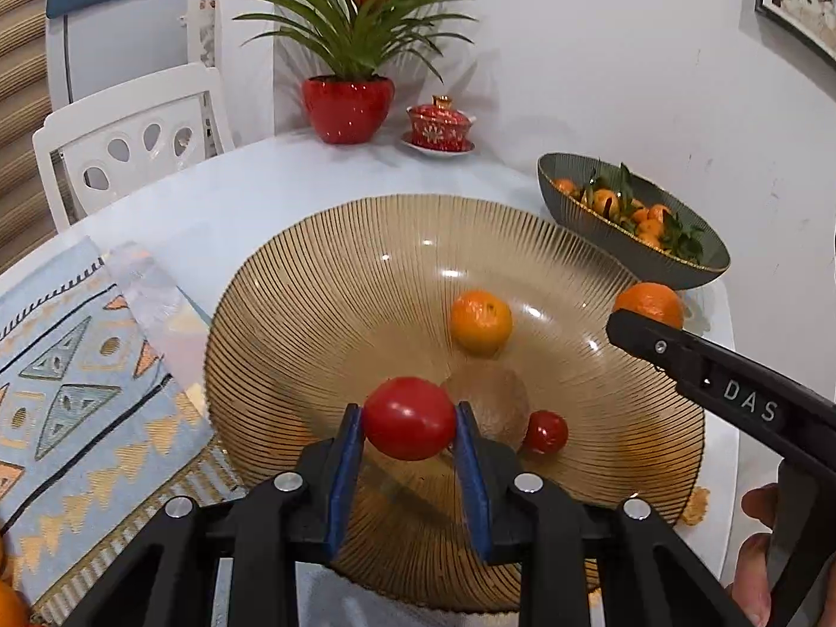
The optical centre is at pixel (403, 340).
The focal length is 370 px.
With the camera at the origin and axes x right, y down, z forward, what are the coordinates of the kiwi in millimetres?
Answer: (45, 36, 178)
